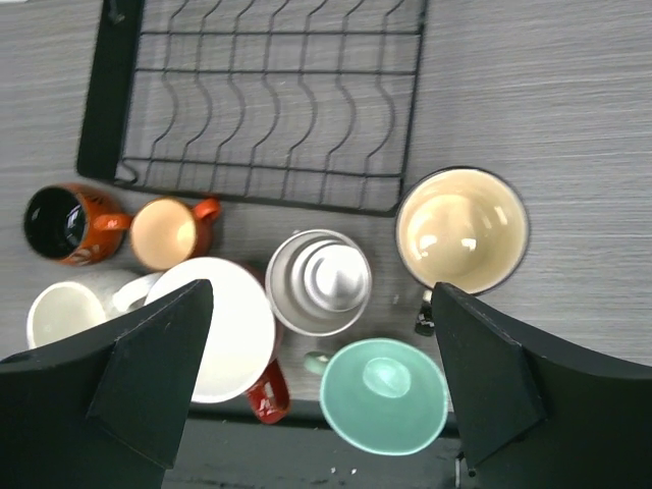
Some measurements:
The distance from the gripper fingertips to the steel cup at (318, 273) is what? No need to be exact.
195 millimeters

